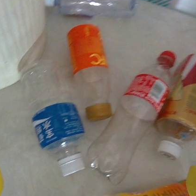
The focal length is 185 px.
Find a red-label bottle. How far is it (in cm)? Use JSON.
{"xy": [145, 94], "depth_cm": 26.4}
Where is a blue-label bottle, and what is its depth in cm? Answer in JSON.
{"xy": [58, 127], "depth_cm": 22.7}
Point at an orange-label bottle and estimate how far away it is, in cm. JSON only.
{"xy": [88, 54], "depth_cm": 27.8}
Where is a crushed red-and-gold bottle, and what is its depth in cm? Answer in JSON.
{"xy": [189, 101], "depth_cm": 27.1}
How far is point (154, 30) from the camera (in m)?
0.40
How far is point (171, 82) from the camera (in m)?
0.30
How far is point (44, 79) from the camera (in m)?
0.27
